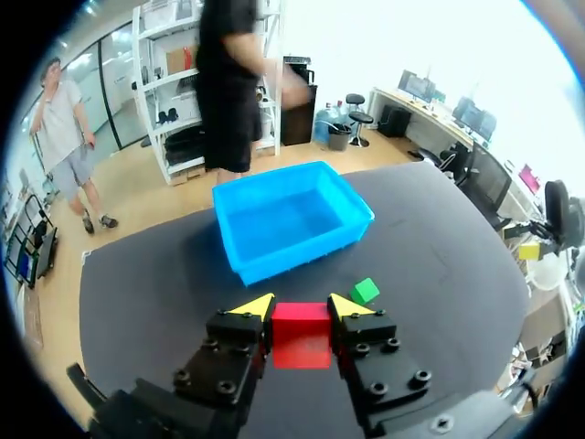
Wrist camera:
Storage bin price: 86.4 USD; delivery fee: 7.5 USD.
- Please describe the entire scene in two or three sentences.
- In the foreground, a gripper holds a red block over a dark table bearing an open blue bin and a green block. Two people stand beyond the table, near white shelving filled with assorted items. Along the right side of the room there are desks with monitors, chairs and stools.
- So how far is the box at pixel (291, 262) from the surface at (181, 228)?
- around 23.9 cm
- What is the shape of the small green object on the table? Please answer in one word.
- Cube
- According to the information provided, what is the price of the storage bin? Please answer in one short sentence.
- The price of the storage bin is 86.4 USD.
- How far into the scene is the box at pixel (291, 262), counting from the camera?
- around 27.6 cm
- In three-dimensional space, how far apart are the red cube at pixel (302, 336) and the surface at (273, 262)?
- around 16.6 cm
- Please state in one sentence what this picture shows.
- The picture shows a black gripper with yellow tips holding a red block above a dark table on which a blue bin and a small green block are placed.
